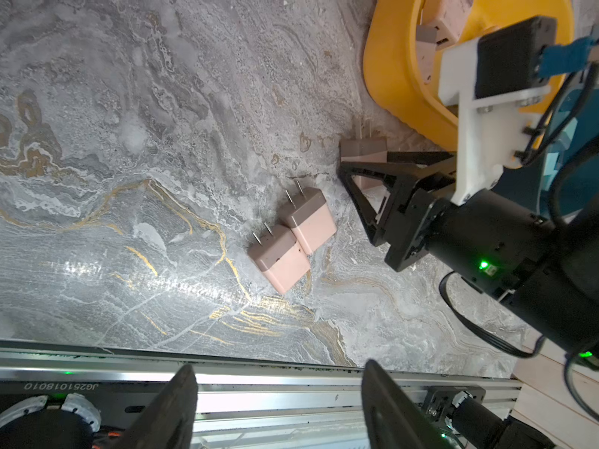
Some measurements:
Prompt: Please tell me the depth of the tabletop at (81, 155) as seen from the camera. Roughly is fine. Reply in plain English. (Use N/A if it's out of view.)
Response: Approximately 0.15 m.

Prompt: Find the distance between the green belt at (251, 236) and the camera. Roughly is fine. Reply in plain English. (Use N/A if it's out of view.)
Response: N/A

